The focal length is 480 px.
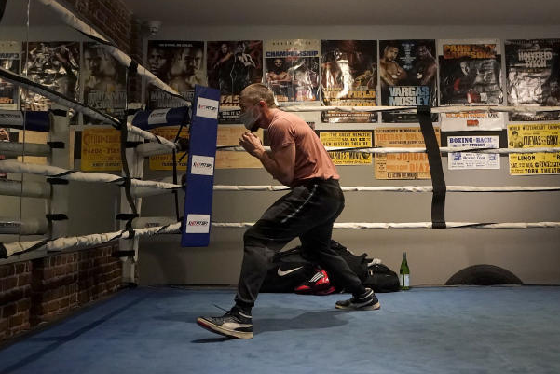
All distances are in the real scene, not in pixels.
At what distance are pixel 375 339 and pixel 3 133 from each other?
6.83 ft

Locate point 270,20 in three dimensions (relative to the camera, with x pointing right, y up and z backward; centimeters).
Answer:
(-7, 148, -425)

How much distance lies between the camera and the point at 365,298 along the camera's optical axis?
249cm

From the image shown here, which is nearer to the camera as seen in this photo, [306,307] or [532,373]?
[532,373]

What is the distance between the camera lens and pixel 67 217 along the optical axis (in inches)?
98.7

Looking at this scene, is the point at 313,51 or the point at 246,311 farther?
the point at 313,51

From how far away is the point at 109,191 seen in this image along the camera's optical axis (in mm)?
3363

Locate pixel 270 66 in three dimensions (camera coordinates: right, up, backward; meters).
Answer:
(-0.08, 1.09, -4.32)

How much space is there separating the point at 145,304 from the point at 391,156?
2396mm

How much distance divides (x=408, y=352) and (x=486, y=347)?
29 centimetres

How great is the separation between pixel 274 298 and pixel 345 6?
247 cm

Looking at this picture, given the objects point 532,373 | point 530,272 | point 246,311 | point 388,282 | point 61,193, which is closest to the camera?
point 532,373

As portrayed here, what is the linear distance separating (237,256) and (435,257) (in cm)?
171

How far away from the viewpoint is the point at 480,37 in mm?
4195

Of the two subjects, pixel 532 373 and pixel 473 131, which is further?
pixel 473 131

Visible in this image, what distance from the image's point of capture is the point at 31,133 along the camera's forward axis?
246 centimetres

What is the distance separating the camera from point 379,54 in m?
4.26

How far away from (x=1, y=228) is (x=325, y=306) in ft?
5.15

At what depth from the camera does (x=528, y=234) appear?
4050 millimetres

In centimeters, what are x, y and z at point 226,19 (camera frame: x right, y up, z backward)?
(-46, 148, -426)

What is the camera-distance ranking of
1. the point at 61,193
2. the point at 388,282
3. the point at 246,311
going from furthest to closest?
the point at 388,282 → the point at 61,193 → the point at 246,311

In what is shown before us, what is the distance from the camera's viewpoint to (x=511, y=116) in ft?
13.3

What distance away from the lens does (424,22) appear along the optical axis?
4.21 meters
